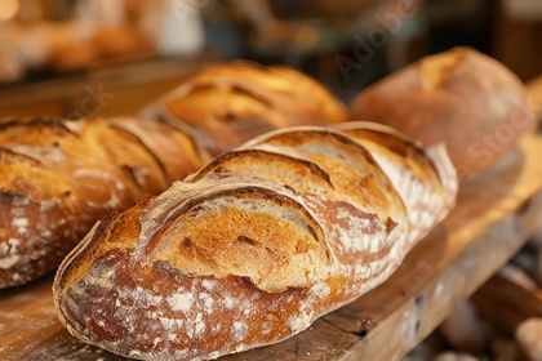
The image puts the crusty bread loaf at (x=244, y=103) at a depth of 114.7 cm.
